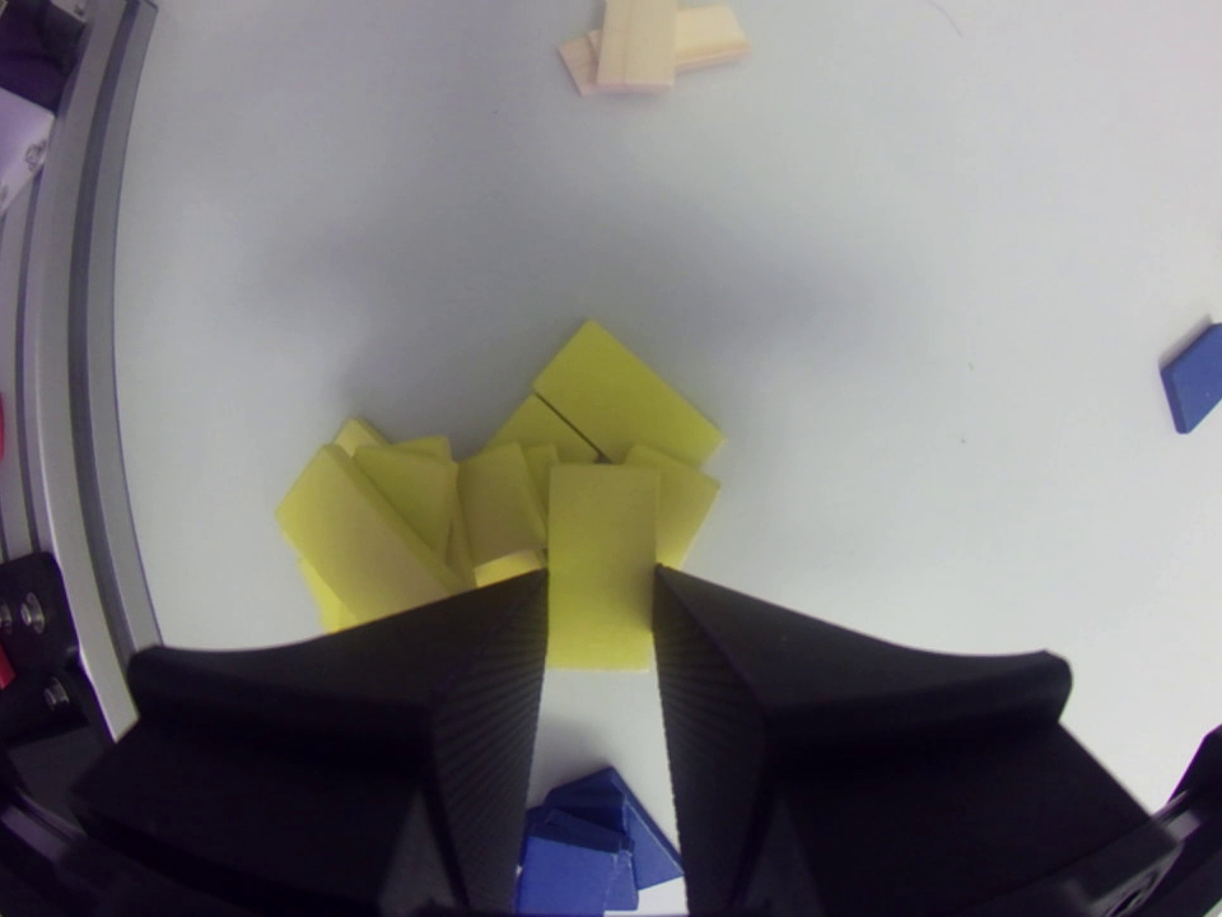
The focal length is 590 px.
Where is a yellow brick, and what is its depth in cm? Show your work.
Position in the image: (605, 494)
Opposite edges: (549, 565), (652, 569)
Span in pixels = sqrt((652 - 549)^2 + (569 - 565)^2) = 103 px
Physical span: about 2.3 cm
Depth = focal length * physical span / span in pixels = 590 * 2.3 / 103 = 13.2 cm
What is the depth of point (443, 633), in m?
0.077
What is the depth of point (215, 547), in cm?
15.4
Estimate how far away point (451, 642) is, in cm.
7.3
